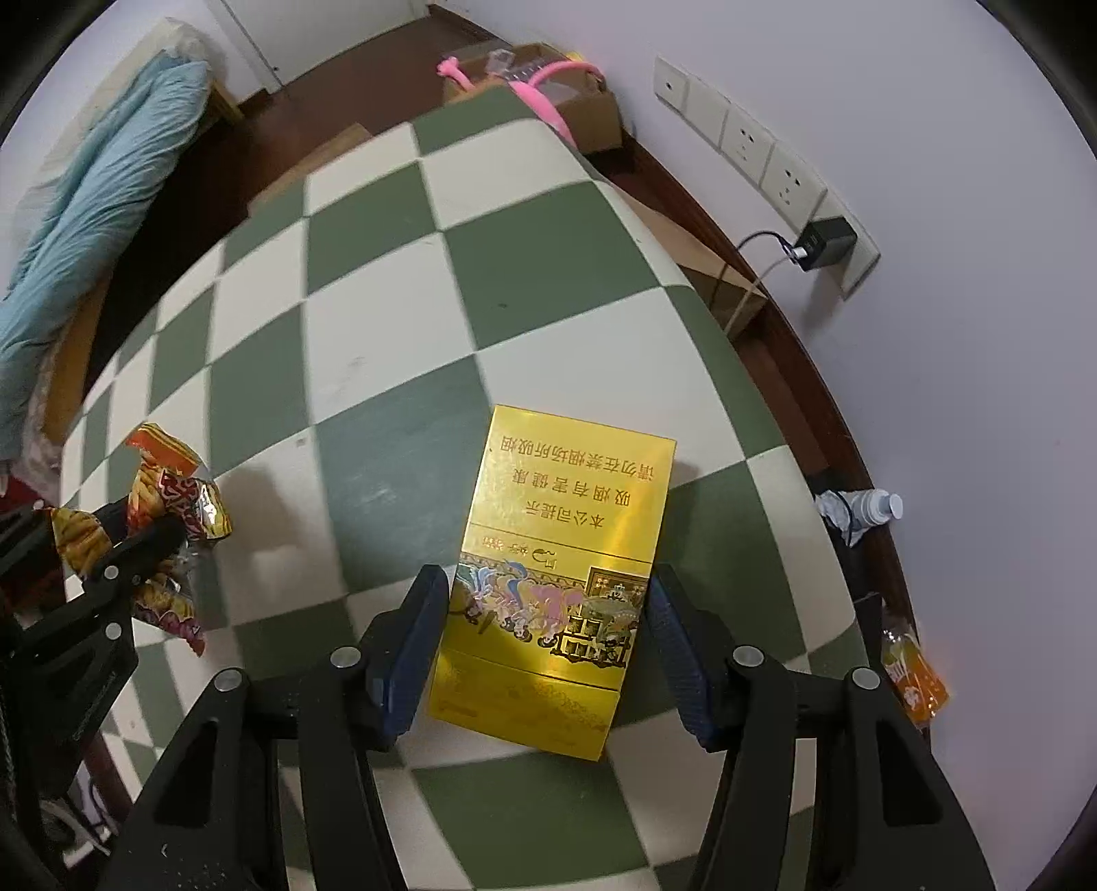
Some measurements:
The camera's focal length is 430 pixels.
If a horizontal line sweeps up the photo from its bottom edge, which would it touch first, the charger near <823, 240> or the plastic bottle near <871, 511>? the plastic bottle
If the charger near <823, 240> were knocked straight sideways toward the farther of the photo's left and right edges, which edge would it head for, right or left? left
